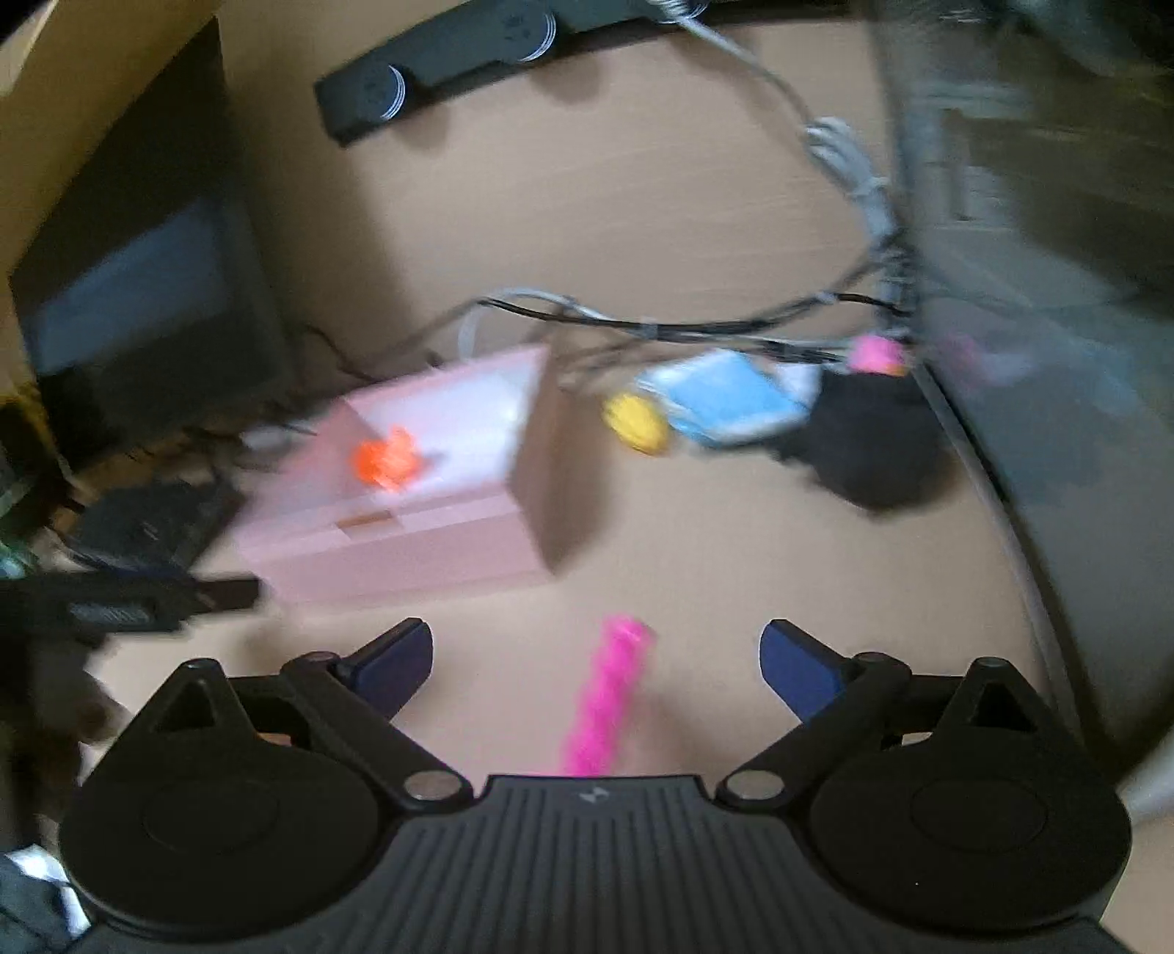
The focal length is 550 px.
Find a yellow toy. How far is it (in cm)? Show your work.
Pixel: (635, 423)
Edges: (620, 441), (655, 406)
Size in the image = √((655 - 620)² + (441 - 406)²) = 49 px
Actual size ≈ 3.4 cm
Depth = focal length · actual size / size in the image = 550 · 3.4 / 49 = 38.2 cm
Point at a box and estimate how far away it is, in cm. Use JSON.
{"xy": [412, 514], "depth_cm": 27.2}
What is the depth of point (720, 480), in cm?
33.0
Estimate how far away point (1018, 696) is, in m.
0.07
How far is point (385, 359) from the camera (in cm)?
55.2
